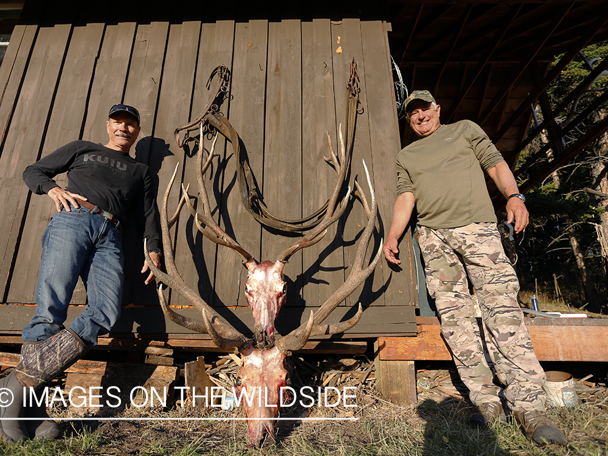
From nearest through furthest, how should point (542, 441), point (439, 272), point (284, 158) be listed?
point (542, 441) → point (439, 272) → point (284, 158)

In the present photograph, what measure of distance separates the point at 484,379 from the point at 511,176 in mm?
1697

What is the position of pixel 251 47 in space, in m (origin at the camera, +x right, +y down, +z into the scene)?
(-0.64, -2.19, 4.17)

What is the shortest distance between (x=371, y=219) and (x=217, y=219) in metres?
1.61

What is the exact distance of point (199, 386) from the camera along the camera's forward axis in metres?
2.99

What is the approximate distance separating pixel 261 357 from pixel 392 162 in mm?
2401

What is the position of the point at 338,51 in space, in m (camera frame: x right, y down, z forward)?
(0.41, -2.10, 4.14)

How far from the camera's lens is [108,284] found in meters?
2.76

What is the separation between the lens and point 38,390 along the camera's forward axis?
2.26 m

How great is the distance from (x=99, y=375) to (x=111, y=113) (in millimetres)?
2434

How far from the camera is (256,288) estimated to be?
8.93 ft

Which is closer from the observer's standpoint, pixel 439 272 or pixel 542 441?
pixel 542 441

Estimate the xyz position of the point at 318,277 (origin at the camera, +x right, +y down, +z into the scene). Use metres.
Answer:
(0.14, 0.48, 3.37)

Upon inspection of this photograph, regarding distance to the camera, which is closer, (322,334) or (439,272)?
(322,334)

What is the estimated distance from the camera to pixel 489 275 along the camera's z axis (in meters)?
2.90

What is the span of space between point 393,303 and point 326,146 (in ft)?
5.84

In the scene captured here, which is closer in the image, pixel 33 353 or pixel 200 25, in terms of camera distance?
pixel 33 353

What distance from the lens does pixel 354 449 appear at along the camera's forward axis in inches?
88.8

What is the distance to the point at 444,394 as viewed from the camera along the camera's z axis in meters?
3.38

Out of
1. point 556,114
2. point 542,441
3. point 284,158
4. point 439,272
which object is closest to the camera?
point 542,441

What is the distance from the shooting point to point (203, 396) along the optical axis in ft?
9.82

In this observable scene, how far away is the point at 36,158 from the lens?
3.71 metres

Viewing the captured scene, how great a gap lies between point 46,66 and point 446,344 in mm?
5505
